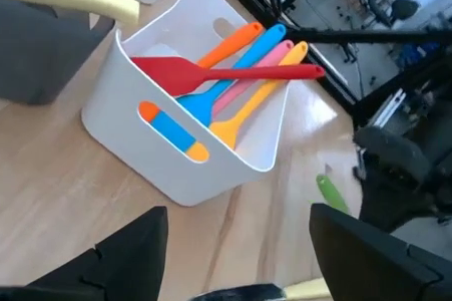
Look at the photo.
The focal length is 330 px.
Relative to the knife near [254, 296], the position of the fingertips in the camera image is higher.
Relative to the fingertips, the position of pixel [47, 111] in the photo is higher.
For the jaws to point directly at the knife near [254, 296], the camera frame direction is down.
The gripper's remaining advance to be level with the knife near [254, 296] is 11 cm.
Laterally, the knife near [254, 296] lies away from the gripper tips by 3 cm right.
